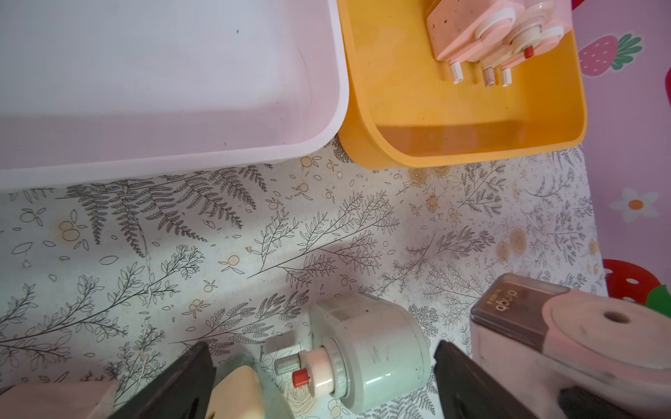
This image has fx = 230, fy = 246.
Query: How far would I have to move to get from the pink sharpener located at (x=598, y=333) to the green sharpener located at (x=366, y=348) in a straight line? Use m.
Result: 0.12 meters.
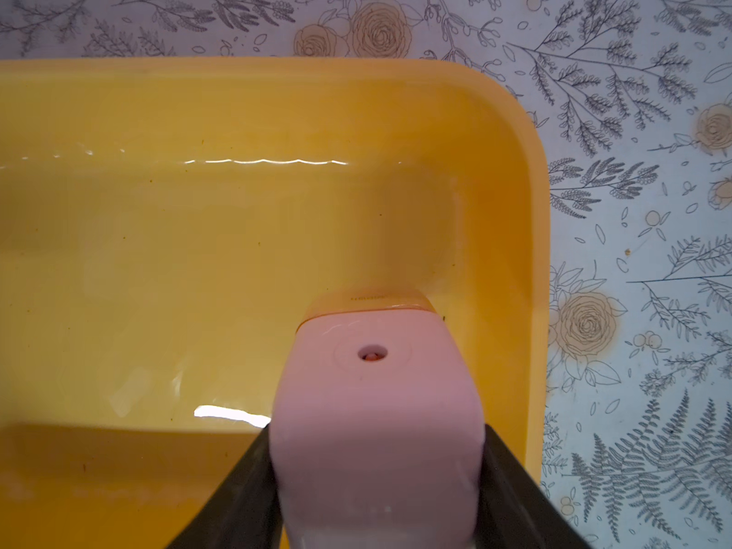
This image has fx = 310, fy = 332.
Query: How far would I have to move to get from point (x=540, y=30) to point (x=29, y=260) in a straight line? Use m.
Result: 0.36 meters.
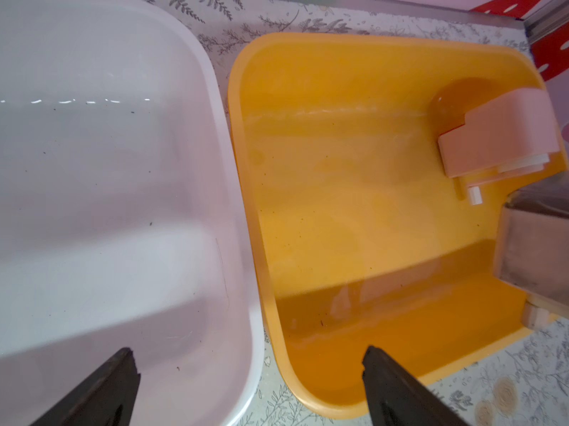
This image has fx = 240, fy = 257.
Query: How far would I have to move to get from the white storage box located at (x=216, y=110) to point (x=39, y=20) in a straight line? Use m.
Result: 0.12 meters.
